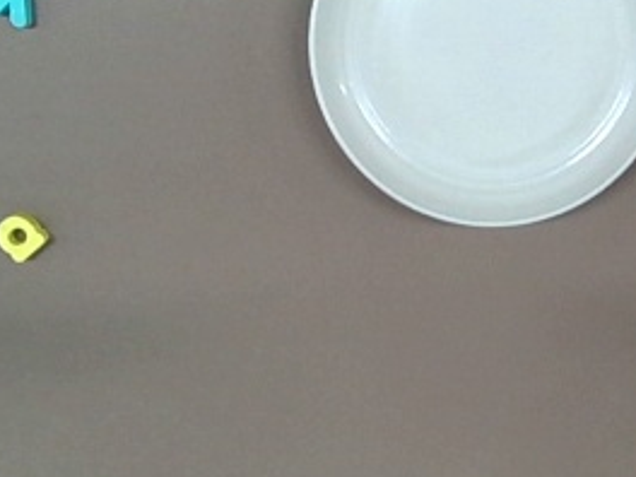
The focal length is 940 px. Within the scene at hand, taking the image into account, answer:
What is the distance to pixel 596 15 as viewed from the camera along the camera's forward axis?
1.622 ft

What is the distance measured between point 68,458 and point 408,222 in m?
0.272

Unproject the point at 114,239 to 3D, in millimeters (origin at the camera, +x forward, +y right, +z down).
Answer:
(589, -119, 0)

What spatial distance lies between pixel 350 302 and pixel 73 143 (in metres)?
0.187

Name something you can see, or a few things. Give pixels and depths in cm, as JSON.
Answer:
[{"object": "beige plate", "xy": [495, 39], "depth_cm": 51.0}]

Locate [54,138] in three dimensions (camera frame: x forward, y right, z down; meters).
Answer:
(0.576, -0.151, -0.059)

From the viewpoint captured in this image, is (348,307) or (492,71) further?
(348,307)

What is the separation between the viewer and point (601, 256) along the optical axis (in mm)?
538

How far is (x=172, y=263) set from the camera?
58.7 cm

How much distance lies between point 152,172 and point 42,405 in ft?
0.569

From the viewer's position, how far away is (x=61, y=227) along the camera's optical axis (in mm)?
592

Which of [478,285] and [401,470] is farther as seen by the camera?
[401,470]

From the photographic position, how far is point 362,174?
1.803ft

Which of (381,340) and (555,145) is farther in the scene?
(381,340)

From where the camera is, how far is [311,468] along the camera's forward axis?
2.008ft

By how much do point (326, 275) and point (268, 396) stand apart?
0.089 m

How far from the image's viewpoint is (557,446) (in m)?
0.579

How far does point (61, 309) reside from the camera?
23.94 inches
